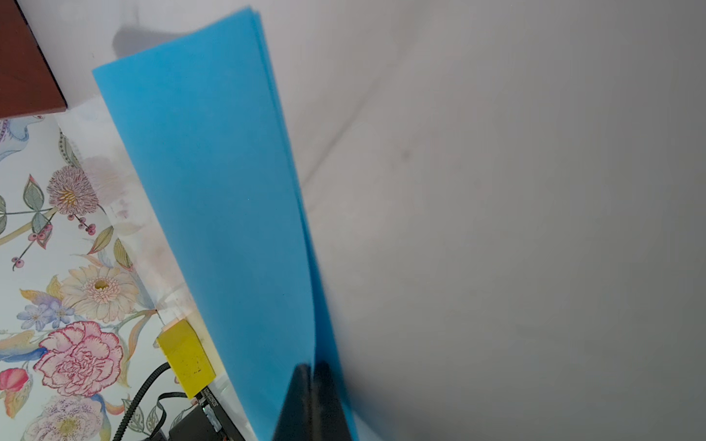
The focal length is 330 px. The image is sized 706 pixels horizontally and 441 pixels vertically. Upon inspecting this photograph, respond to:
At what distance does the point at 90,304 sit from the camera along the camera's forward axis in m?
0.587

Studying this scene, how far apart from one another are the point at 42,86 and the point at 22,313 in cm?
48.4

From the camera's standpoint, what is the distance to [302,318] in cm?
8.7

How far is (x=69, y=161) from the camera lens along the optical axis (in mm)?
531

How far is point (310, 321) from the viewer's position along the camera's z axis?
0.085 meters

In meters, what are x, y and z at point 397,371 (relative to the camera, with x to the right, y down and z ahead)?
(0.008, 0.029, 0.071)

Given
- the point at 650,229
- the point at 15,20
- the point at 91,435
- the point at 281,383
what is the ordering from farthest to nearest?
the point at 91,435, the point at 15,20, the point at 281,383, the point at 650,229

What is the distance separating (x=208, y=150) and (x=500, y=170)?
0.221 ft

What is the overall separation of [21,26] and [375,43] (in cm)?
37.1

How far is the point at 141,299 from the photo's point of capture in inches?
25.68

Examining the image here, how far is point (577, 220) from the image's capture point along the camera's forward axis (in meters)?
0.034

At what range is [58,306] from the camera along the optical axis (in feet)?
1.806

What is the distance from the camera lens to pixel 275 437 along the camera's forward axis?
69mm

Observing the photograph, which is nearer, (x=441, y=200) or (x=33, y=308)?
(x=441, y=200)

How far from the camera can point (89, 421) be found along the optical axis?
2.027 feet

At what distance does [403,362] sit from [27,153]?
28.61 inches

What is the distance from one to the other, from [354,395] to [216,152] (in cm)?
7.0

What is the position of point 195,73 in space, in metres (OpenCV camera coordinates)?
(-0.035, -0.030, 0.065)

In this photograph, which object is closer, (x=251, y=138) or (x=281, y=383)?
(x=251, y=138)

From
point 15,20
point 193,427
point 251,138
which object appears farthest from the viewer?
point 193,427

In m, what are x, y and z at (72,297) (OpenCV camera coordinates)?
(-0.537, 0.140, 0.564)

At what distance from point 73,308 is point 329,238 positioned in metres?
0.749

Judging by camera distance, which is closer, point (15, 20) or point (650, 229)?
point (650, 229)
